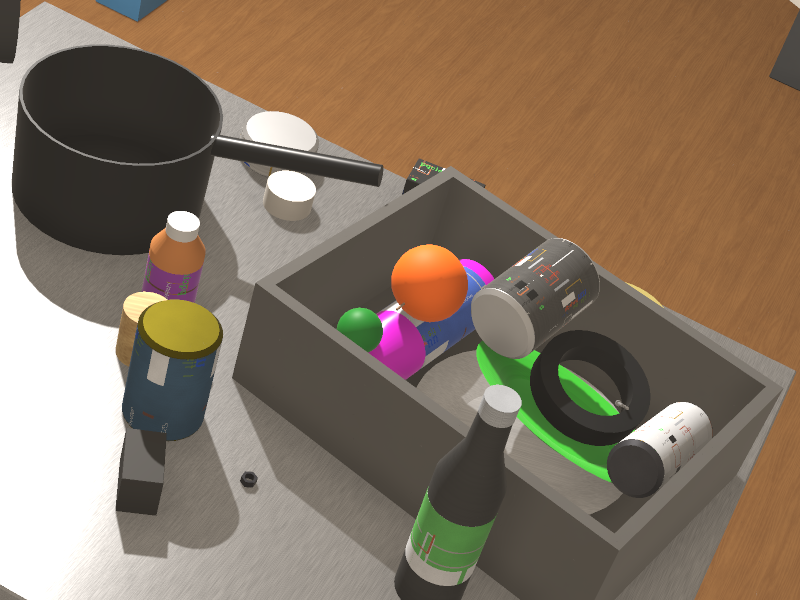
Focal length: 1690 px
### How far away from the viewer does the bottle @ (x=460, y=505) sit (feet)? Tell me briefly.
4.4 ft.

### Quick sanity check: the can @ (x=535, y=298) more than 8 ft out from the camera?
no

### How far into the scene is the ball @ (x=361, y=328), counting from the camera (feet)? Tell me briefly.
5.0 ft from the camera.

